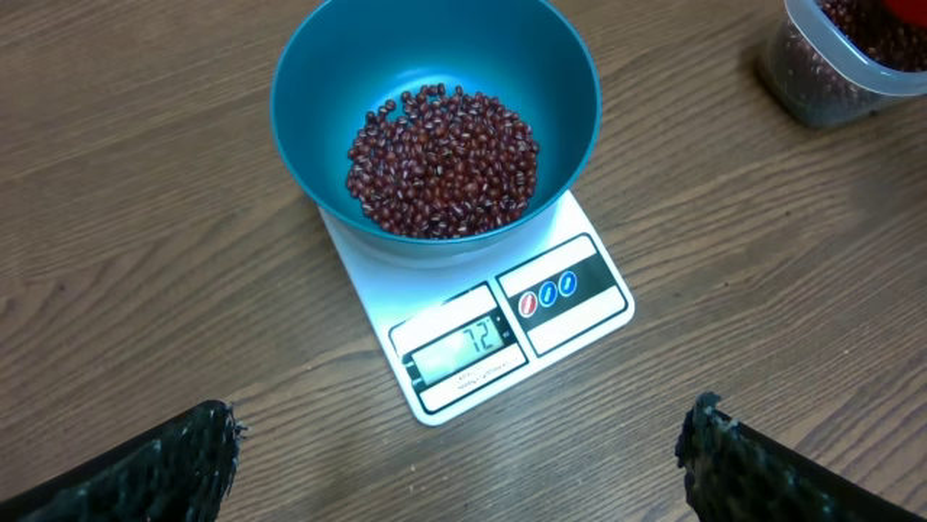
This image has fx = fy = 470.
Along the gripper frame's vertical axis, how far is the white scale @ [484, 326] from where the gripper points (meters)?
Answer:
Down by 0.089 meters
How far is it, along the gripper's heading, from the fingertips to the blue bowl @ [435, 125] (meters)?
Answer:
About 0.235 meters
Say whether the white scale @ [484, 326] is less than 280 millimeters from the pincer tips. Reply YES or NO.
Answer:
YES
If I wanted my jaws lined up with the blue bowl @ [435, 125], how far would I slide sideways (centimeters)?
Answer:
Left by 1.9 centimeters
